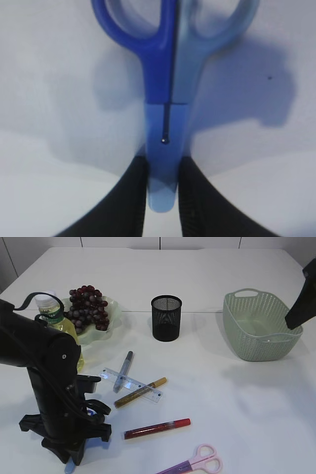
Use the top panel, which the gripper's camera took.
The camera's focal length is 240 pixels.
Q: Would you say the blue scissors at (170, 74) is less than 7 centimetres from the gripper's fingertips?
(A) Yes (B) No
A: (A)
